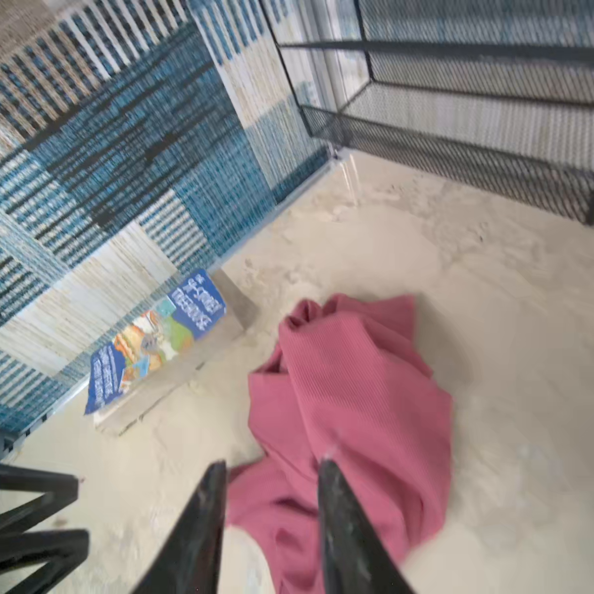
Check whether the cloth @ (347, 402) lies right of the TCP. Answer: yes
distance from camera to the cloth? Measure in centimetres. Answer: approx. 21.6 cm
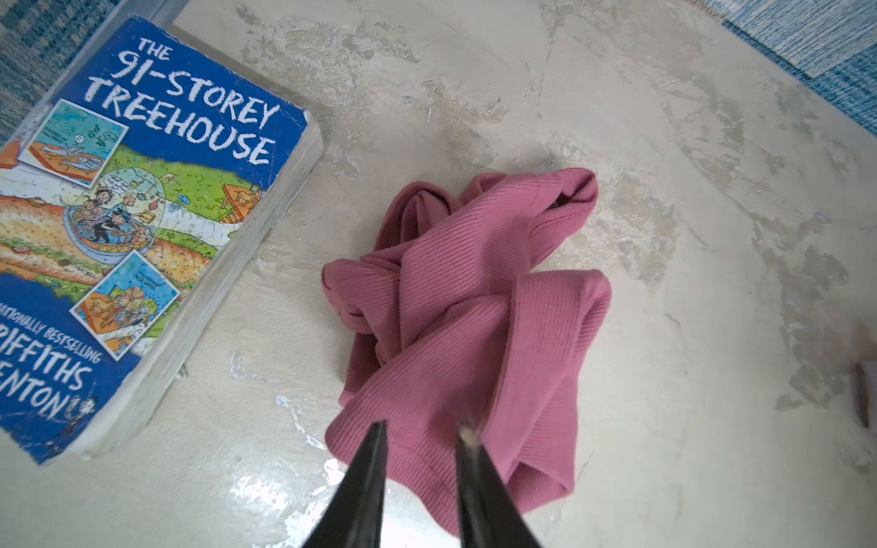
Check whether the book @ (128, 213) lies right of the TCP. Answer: no
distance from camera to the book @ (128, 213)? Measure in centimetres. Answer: approx. 16.5 cm
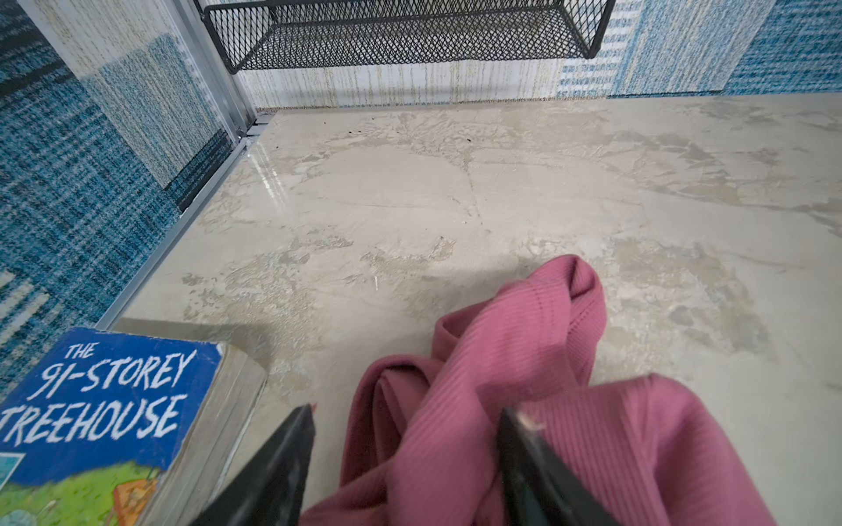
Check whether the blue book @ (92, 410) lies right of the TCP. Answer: no
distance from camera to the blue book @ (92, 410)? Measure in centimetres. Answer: approx. 14.8 cm
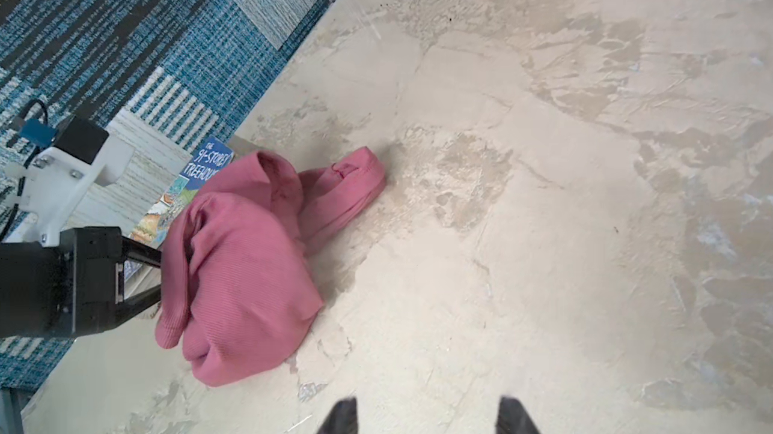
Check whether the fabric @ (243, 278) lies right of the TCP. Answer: no
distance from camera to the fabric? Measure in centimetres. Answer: approx. 30.2 cm
